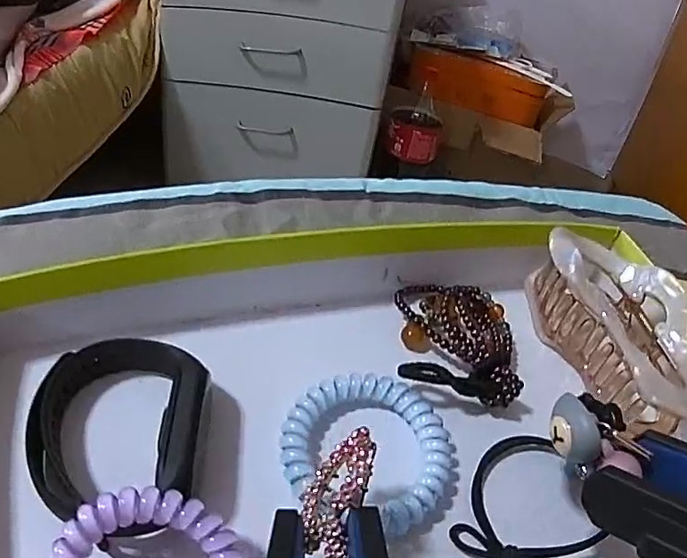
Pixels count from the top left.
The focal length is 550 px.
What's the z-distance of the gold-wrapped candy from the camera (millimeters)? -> No gold-wrapped candy in view, so I can't say.
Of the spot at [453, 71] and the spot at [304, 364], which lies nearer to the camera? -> The spot at [304, 364].
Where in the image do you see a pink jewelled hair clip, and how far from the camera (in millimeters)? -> [337, 497], 126 millimeters
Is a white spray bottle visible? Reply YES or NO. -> NO.
